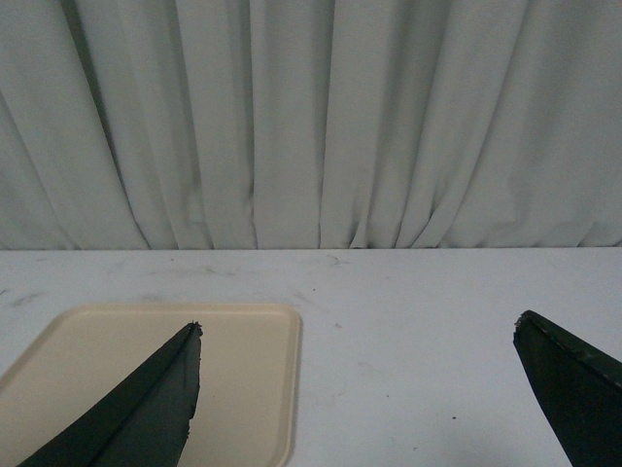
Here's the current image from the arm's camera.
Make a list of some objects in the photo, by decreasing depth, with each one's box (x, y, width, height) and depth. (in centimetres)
1. gray curtain: [0, 0, 622, 249], 50.3 cm
2. beige plastic tray: [0, 304, 300, 163], 36.8 cm

